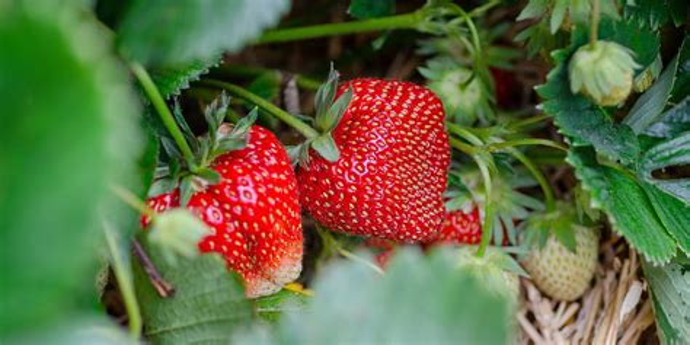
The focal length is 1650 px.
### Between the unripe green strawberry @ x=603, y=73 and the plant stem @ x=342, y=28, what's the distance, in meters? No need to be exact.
0.11

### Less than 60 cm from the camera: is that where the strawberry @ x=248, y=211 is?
yes

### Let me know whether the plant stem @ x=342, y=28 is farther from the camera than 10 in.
yes

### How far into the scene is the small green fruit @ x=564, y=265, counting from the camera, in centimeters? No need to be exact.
46

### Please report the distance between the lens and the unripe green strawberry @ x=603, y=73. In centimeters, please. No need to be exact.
39

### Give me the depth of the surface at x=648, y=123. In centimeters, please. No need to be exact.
43

